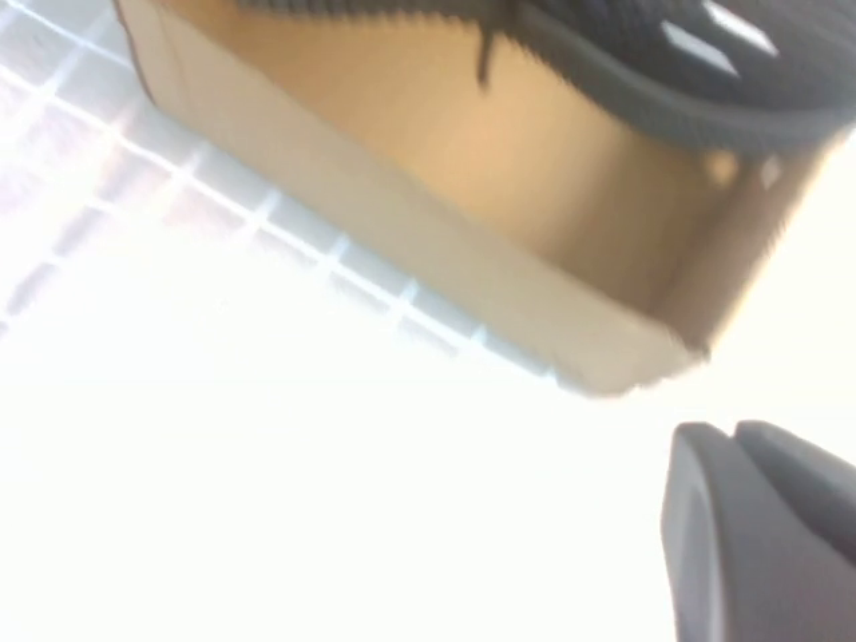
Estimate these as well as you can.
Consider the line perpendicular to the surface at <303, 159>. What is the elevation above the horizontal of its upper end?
3 deg
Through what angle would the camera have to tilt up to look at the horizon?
73 deg
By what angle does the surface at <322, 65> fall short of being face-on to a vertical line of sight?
3 deg
